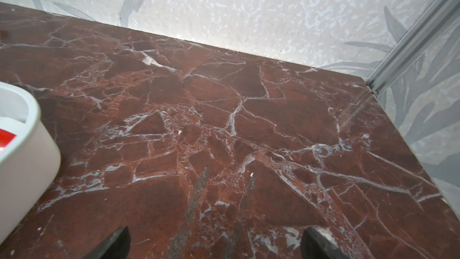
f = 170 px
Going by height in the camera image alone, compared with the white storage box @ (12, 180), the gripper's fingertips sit lower.
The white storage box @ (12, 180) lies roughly 6 inches from the fingertips.
